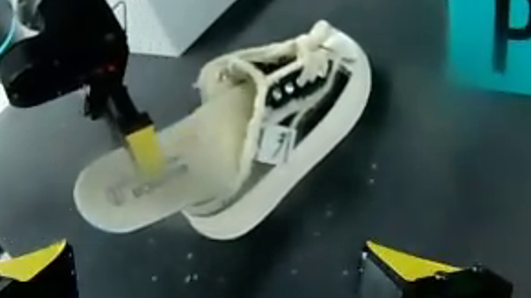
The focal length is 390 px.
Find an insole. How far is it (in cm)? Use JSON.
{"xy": [118, 198], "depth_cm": 28.1}
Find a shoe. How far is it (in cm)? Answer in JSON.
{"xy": [304, 88], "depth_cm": 33.9}
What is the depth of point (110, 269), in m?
0.358
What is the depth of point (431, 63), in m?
0.392
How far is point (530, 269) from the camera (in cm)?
20.0
